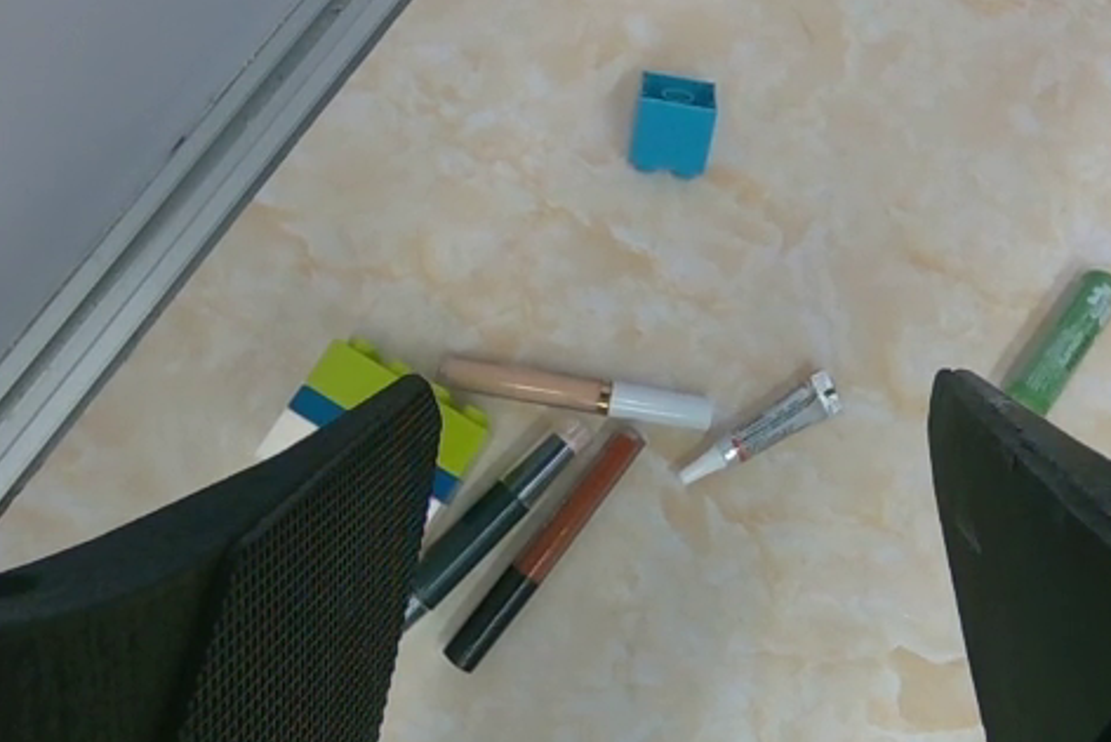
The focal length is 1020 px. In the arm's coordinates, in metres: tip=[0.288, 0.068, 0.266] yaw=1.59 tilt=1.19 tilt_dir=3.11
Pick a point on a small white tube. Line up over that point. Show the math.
Small white tube: pixel (808, 403)
Going straight down, the gripper lands at: (592, 520)
Error right in the picture ≈ 0.083 m
Error up in the picture ≈ 0.046 m
Picture right, in the arm's axes = (cos(yaw), sin(yaw)) = (cos(1.59), sin(1.59)) = (-0.019, 1.000)
Picture up, in the arm's axes = (-sin(yaw), cos(yaw)) = (-1.000, -0.019)
Move = error right × picture right + error up × picture up = 0.083 × (-0.019, 1.000) + 0.046 × (-1.000, -0.019) = (-0.048, 0.082) m
New position = tip + move = (0.288, 0.068) + (-0.048, 0.082) = (0.240, 0.150) m
Length of the move = √((-0.048)² + 0.082²) = 0.095 m
Lined up before moving (within 0.02 m)? 0.095 ≥ 0.02, so no
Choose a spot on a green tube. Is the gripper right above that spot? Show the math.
Green tube: pixel (1058, 352)
Going straight down, the gripper lands at: (592, 520)
Error right in the picture ≈ 0.186 m
Error up in the picture ≈ 0.068 m
Picture right, in the arm's axes = (cos(yaw), sin(yaw)) = (cos(1.59), sin(1.59)) = (-0.019, 1.000)
Picture up, in the arm's axes = (-sin(yaw), cos(yaw)) = (-1.000, -0.019)
Move = error right × picture right + error up × picture up = 0.186 × (-0.019, 1.000) + 0.068 × (-1.000, -0.019) = (-0.072, 0.185) m
New position = tip + move = (0.288, 0.068) + (-0.072, 0.185) = (0.216, 0.253) m
Length of the move = √((-0.072)² + 0.185²) = 0.199 m
Lined up (within 0.02 m)? 0.199 ≥ 0.02, so no
